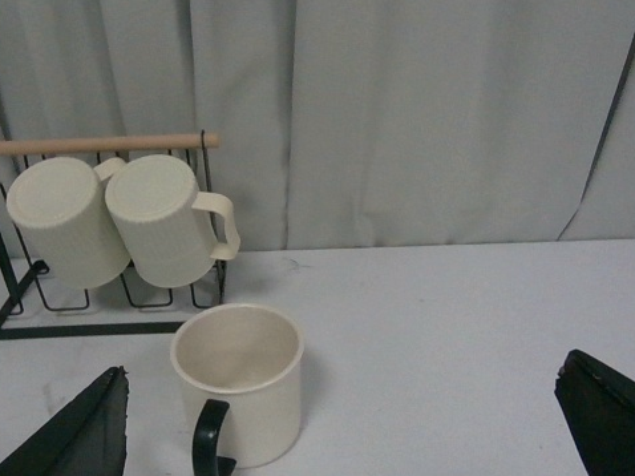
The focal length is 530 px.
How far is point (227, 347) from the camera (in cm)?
43.2
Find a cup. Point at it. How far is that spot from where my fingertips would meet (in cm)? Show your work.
Where the fingertips would meet: at (319, 370), depth ≈ 10.0 cm
Cup: at (238, 351), depth ≈ 43.8 cm
Ahead = object depth - fingertip depth = 43.8 - 10.0 = 33.8 cm
Right of the fingertips ≈ -4.1 cm
Down from the fingertips ≈ 6.1 cm
Straight-line distance = √(ahead² + right² + down²) = √(33.8² + (-4.1)² + 6.1²) = 34.6 cm
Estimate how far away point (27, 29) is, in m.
0.469
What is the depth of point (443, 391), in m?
0.449
